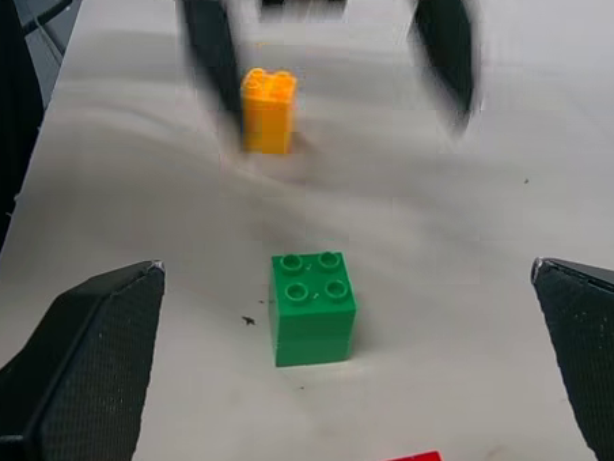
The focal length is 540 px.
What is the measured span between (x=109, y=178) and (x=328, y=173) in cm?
11.8

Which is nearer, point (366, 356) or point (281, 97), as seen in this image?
point (366, 356)

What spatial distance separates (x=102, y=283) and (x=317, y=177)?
0.716 ft

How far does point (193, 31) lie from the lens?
7.13 inches

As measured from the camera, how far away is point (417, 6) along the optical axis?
0.640ft

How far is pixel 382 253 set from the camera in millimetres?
258

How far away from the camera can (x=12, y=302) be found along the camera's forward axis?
0.226 m

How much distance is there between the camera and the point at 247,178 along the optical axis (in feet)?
0.950

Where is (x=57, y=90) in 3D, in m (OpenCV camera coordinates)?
(-0.165, -0.093, 0.349)

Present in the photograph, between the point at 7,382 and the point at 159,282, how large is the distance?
0.120ft

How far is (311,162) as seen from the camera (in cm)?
30.2

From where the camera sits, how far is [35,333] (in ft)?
0.228

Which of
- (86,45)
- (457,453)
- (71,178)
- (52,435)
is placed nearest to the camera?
(52,435)

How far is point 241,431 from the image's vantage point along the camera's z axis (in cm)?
19.1

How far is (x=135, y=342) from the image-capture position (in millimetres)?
84

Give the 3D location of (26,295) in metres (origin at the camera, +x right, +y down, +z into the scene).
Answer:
(-0.121, 0.028, 0.229)

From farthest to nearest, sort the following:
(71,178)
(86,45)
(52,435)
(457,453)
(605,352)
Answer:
(86,45) → (71,178) → (457,453) → (605,352) → (52,435)

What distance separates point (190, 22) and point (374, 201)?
0.139m

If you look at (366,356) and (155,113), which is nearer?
(366,356)

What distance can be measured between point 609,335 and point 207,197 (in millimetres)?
222

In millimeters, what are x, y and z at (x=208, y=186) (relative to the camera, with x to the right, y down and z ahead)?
(-52, -23, 283)

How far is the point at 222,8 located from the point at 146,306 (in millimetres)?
127

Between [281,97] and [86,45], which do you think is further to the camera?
[86,45]
